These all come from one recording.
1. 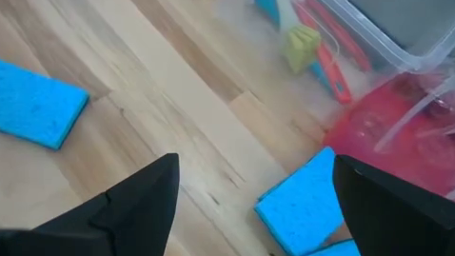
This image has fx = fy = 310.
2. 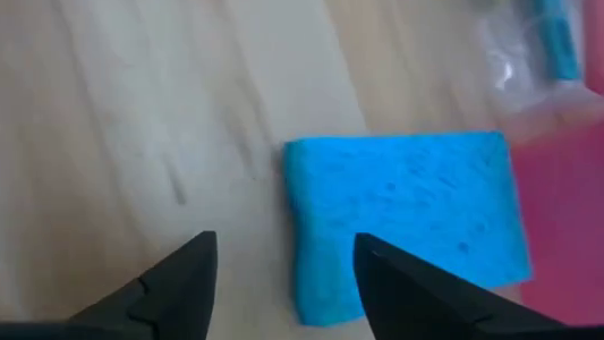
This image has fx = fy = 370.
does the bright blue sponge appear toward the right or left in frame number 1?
left

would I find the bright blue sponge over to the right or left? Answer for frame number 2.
right

